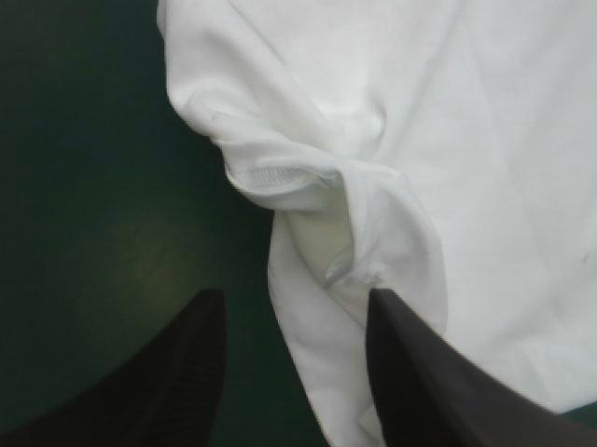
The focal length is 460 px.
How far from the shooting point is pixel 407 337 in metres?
0.09

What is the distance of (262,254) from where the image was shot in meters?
0.21

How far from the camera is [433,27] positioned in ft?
0.62

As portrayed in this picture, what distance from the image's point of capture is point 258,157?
16.0 centimetres

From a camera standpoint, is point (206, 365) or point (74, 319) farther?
point (74, 319)

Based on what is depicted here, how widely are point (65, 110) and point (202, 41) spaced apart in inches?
3.27

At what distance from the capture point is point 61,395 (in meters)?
0.23

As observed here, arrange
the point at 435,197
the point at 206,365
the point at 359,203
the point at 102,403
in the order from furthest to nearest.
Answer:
the point at 435,197 > the point at 359,203 > the point at 206,365 > the point at 102,403

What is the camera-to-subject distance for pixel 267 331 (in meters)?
0.22

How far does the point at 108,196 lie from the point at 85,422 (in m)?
0.17

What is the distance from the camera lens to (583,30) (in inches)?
7.37

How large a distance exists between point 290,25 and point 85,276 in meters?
0.15

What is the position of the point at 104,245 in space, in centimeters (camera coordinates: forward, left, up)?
(21.9, 8.9, -2.1)

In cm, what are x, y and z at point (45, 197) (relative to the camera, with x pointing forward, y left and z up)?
(21.8, 11.7, 0.1)

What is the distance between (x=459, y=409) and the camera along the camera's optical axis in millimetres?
68

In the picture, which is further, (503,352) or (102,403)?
(503,352)

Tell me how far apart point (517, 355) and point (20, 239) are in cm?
23.3

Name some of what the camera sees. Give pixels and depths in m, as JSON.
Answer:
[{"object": "T-shirt", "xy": [448, 139], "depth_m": 0.196}]
